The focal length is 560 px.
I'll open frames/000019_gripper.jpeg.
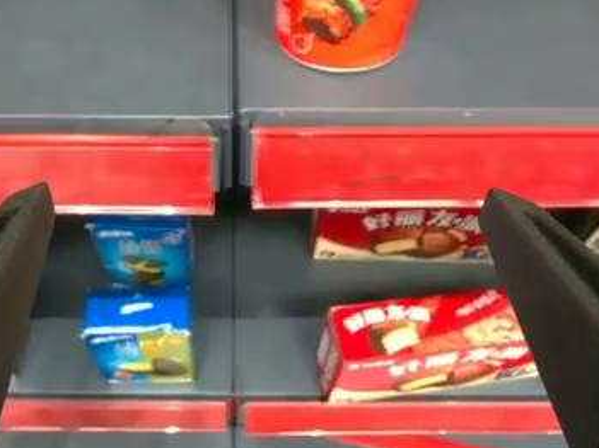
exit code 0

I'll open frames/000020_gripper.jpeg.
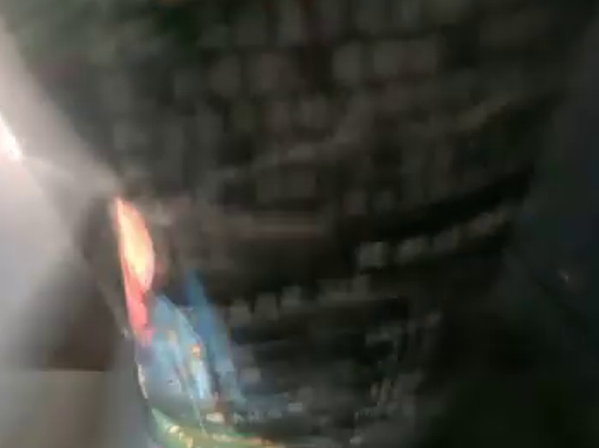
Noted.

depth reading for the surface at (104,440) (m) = 0.160
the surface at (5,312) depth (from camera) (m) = 0.190
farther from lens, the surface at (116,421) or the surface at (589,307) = surface at (116,421)
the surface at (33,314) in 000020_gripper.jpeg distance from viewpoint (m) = 0.190
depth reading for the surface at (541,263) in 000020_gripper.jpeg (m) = 0.121
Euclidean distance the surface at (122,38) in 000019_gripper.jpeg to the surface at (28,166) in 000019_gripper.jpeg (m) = 0.086
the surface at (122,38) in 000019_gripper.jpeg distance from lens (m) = 0.283
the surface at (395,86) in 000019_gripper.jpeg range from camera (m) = 0.264
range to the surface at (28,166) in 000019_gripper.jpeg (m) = 0.247
